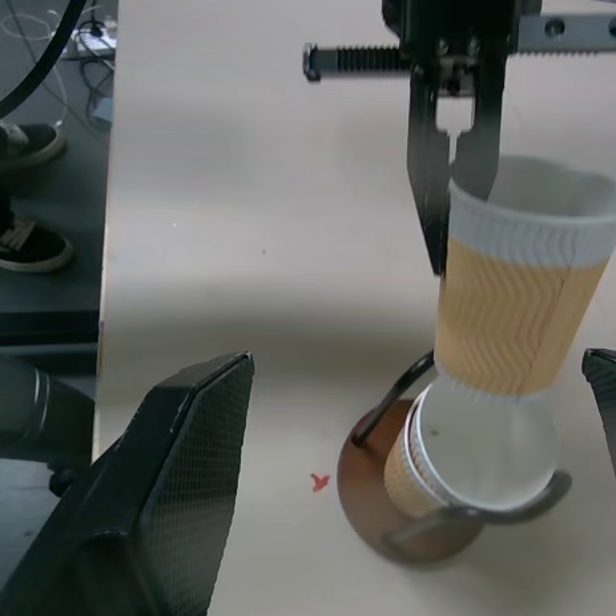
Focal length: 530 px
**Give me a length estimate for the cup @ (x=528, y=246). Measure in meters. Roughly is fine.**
That's around 0.09 meters.

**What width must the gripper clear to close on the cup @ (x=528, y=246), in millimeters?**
Somewhere near 55 millimeters.

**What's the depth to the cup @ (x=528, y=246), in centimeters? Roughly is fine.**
Estimated at 17 centimeters.

